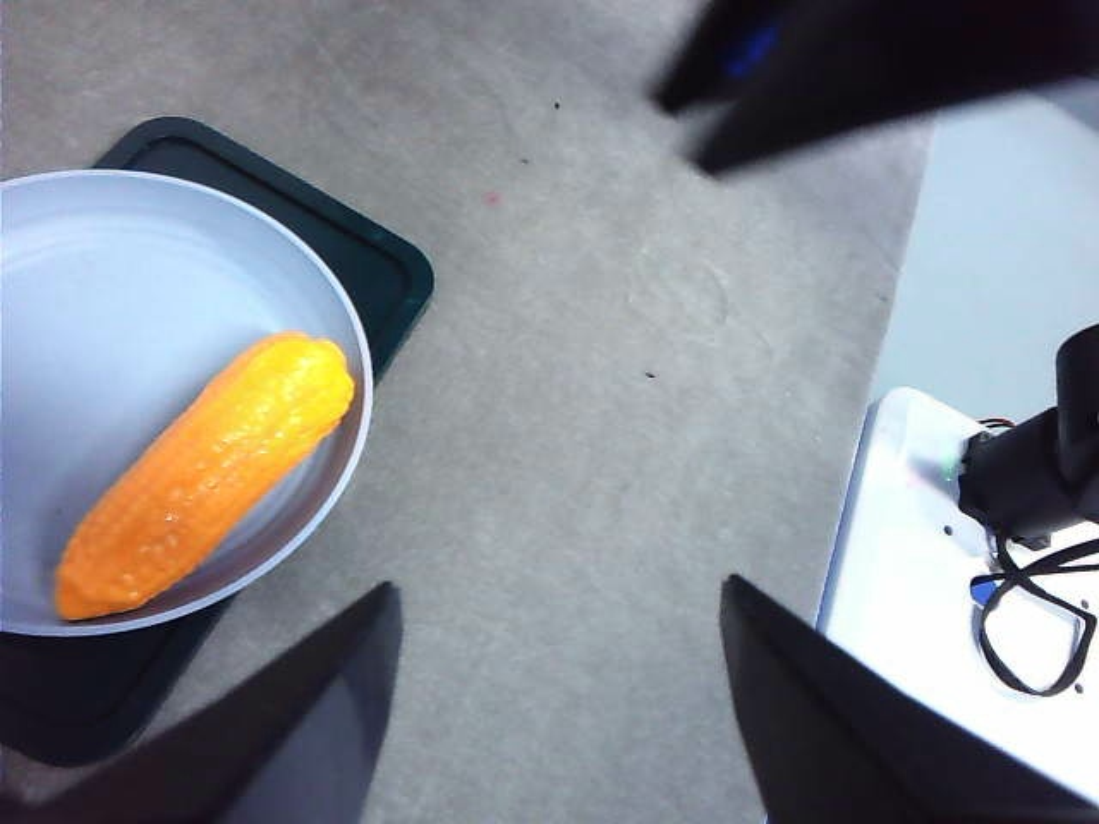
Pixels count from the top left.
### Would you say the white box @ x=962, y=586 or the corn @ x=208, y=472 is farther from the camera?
The white box.

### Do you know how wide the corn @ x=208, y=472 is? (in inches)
Approx. 1.7in.

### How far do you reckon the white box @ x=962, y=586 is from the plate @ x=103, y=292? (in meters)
Approx. 0.459m.

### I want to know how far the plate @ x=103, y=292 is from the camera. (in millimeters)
Approx. 351mm.

